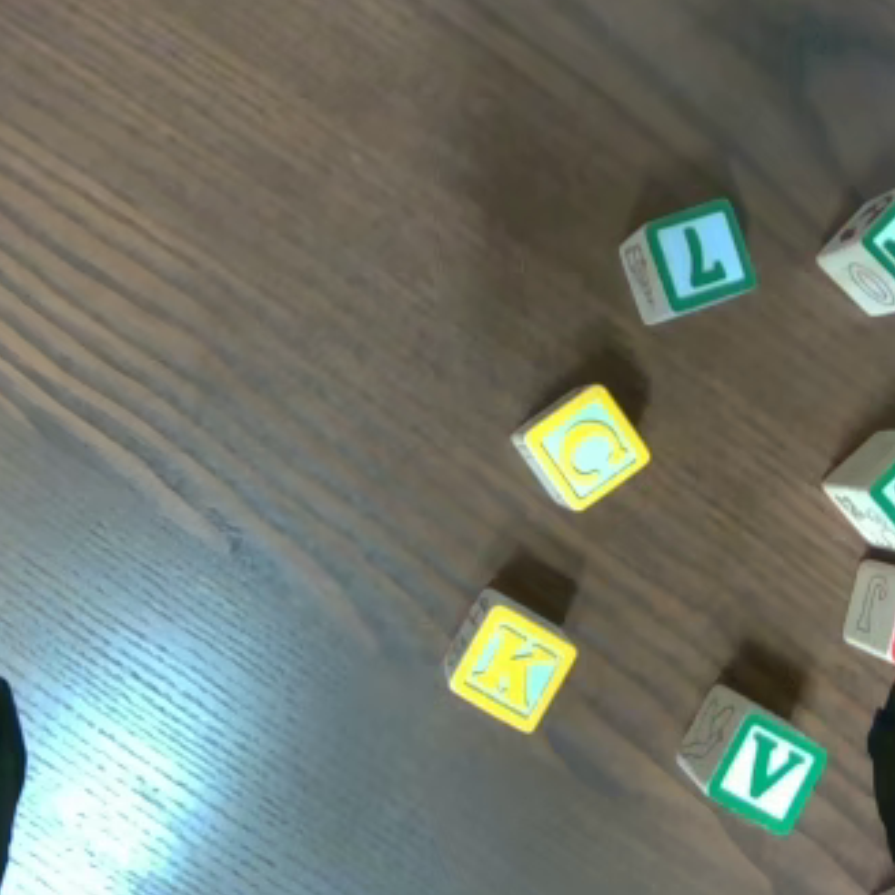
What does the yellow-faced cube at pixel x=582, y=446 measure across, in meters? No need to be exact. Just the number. 0.03
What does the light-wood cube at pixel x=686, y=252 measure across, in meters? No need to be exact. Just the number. 0.04
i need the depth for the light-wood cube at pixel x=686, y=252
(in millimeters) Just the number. 279
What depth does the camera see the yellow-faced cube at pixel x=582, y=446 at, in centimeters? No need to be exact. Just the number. 27
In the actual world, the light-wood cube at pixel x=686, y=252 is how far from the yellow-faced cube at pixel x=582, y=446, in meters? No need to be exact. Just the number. 0.07
